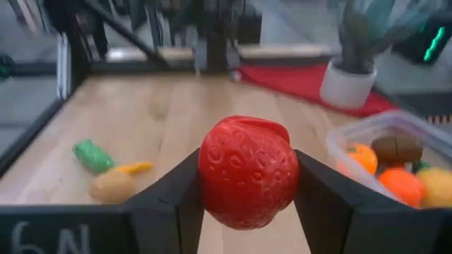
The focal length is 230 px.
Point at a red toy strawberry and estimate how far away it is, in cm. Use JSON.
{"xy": [248, 162], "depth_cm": 8.1}
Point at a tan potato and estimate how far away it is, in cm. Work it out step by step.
Location: (111, 187)
Edge pixels: (90, 187), (134, 187)
Size in the image = 134 - 90 = 44 px
Actual size ≈ 5.5 cm
Depth = focal length × actual size / size in the image = 230 × 5.5 / 44 = 28.8 cm
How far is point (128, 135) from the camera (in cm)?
42.9
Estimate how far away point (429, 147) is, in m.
0.343
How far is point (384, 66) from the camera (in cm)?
270.6
